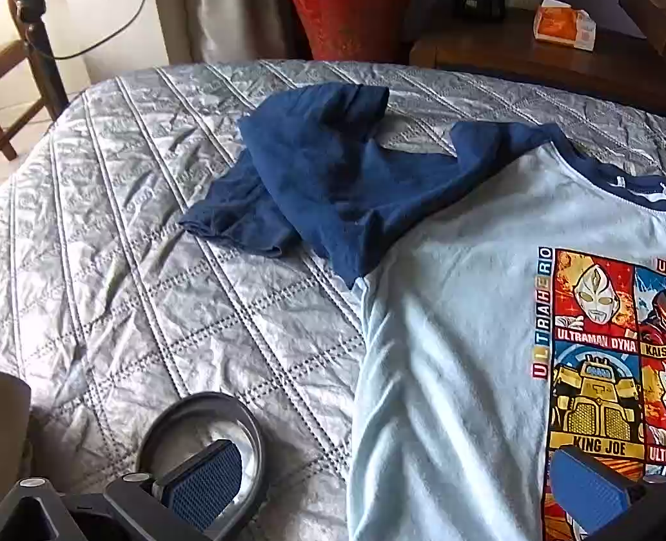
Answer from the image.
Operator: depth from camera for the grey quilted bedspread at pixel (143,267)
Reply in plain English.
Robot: It's about 31.1 cm away.
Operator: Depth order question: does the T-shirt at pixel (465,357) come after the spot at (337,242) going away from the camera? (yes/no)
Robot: no
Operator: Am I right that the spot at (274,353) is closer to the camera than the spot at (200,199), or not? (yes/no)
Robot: yes
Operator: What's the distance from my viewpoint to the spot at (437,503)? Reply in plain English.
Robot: I'd estimate 19.1 cm.
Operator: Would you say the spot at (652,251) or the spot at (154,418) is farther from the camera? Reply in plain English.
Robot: The spot at (652,251), by depth.
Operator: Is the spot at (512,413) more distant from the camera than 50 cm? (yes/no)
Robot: no
